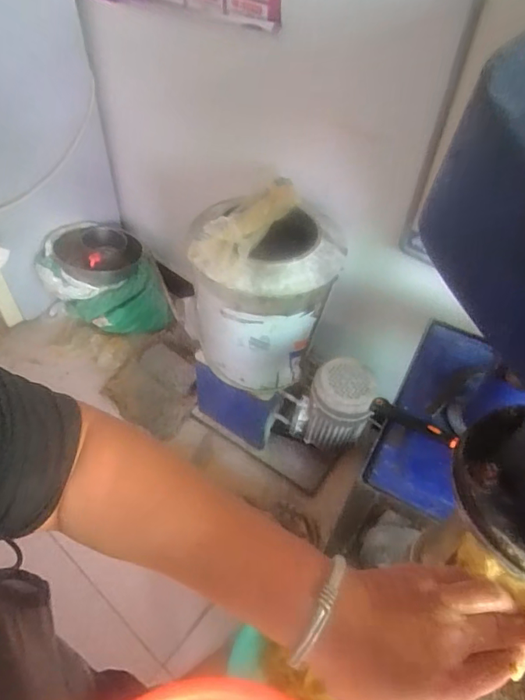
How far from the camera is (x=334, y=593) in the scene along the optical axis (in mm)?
294

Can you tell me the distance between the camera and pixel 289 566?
11.75 inches

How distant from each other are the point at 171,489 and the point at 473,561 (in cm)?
22.3

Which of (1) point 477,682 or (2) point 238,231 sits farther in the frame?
(2) point 238,231

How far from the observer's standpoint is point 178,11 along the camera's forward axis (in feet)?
4.554

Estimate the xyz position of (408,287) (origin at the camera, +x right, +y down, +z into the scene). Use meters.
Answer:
(0.389, -0.168, 1.249)

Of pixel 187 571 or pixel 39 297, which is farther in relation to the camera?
pixel 39 297

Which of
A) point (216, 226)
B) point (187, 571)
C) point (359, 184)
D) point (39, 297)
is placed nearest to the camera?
point (187, 571)

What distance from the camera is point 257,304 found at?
99.8cm

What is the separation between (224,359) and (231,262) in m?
0.362

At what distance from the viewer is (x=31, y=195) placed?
1.666m

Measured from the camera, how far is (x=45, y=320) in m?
1.923

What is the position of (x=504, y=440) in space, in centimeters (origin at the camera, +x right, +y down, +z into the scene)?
(18.1, 6.7, 35.7)

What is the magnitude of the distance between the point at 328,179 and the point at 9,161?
109.2cm

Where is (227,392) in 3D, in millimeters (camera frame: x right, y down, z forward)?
(-123, 147, 1648)

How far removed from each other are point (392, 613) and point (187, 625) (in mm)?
1148

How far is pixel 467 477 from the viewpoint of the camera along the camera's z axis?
0.362 metres

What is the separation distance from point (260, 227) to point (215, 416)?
791 millimetres

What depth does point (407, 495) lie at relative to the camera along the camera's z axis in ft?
2.509

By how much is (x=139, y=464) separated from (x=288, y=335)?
818 mm

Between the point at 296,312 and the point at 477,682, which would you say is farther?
the point at 296,312

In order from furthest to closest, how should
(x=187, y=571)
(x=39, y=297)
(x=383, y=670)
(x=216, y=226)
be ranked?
(x=39, y=297)
(x=216, y=226)
(x=187, y=571)
(x=383, y=670)

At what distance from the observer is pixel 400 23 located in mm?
852
